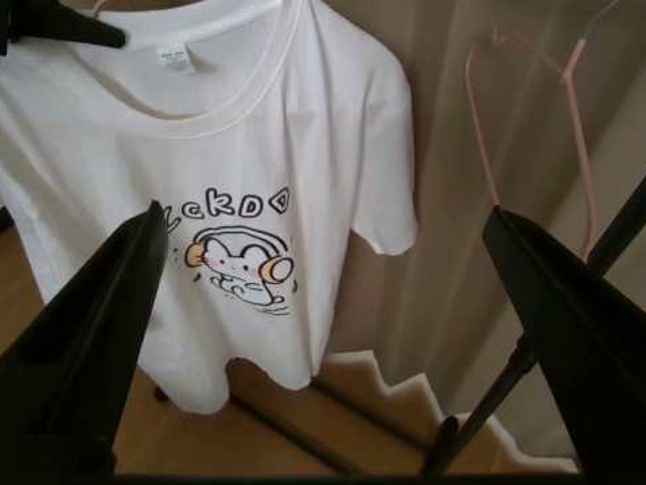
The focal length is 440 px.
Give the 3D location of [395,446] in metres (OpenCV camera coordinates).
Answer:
(0.186, 0.536, 1.145)

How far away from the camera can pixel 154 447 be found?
3.725 feet

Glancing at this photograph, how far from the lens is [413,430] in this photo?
46.19 inches

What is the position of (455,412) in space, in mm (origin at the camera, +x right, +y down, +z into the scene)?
(350, 454, 1172)

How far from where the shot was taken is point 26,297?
1397 mm

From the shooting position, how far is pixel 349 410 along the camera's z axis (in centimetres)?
121.1

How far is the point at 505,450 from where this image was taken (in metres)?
1.14

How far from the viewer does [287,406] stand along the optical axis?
122.0 cm

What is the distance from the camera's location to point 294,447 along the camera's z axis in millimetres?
1145

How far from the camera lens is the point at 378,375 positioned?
1.27 meters

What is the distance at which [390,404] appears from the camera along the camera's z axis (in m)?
1.22

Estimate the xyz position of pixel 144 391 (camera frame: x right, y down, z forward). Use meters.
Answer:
(-0.526, 0.437, 1.231)
